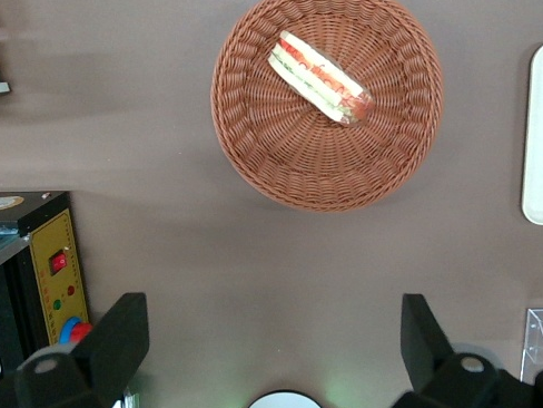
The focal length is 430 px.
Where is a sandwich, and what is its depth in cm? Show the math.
Position in the image: (318, 76)
Edges: (305, 97), (332, 63)
Span in the image = √((332 − 305)² + (97 − 63)²) = 43 px
Real span ≈ 4.9 cm
Depth = focal length × real span ÷ span in the image = 430 × 4.9 ÷ 43 = 49.0 cm
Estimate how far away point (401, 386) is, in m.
0.721
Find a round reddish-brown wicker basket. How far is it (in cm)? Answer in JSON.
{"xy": [285, 167], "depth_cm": 60.6}
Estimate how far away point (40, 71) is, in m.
0.591
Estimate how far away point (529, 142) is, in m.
0.612
